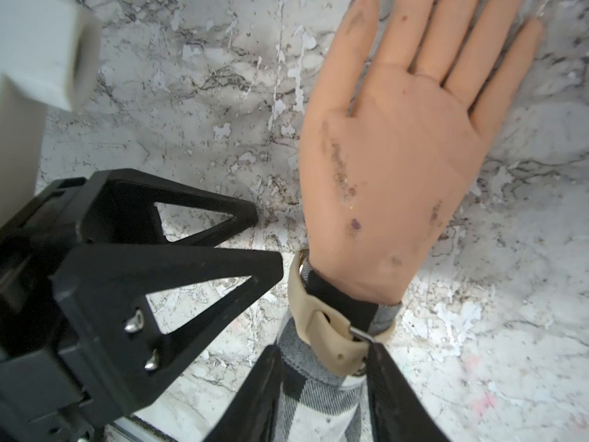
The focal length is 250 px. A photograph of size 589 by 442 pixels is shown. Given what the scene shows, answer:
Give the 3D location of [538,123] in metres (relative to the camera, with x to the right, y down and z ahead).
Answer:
(0.119, -0.044, 0.109)

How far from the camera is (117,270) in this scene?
0.085 m

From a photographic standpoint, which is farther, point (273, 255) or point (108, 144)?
point (108, 144)

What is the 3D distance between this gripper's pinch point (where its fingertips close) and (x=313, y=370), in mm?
24

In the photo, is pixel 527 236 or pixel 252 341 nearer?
pixel 527 236

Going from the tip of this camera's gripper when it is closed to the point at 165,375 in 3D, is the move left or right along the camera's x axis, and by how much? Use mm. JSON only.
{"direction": "left", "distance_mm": 60}

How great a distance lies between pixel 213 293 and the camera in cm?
20.8

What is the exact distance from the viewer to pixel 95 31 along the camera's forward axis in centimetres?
8.1

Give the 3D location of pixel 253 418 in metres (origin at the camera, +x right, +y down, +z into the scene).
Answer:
(-0.010, 0.047, 0.065)

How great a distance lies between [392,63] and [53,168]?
0.330 meters

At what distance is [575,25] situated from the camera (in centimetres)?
10.0

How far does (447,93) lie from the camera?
0.350 feet

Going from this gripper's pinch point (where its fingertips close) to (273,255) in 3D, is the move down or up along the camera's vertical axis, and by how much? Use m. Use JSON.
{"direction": "up", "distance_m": 0.034}

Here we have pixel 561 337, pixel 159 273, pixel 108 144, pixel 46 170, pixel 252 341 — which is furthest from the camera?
pixel 46 170

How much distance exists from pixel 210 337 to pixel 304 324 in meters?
0.042

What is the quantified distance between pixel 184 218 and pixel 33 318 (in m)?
0.125

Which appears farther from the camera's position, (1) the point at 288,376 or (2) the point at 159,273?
(1) the point at 288,376

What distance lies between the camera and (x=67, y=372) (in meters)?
0.086

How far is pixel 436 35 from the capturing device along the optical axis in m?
0.105

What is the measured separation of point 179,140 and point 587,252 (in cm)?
26.1

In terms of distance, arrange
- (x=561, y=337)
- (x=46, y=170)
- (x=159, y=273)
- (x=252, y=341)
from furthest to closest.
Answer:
1. (x=46, y=170)
2. (x=252, y=341)
3. (x=561, y=337)
4. (x=159, y=273)

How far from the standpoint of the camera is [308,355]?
4.54 inches

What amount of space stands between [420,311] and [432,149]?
9.0 cm

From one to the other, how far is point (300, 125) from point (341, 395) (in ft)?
0.468

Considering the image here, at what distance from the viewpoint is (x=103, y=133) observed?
236 millimetres

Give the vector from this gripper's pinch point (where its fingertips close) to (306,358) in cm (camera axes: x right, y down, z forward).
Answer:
(-0.4, 1.0, 2.1)

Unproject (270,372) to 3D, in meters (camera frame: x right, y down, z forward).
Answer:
(-0.007, 0.046, 0.081)
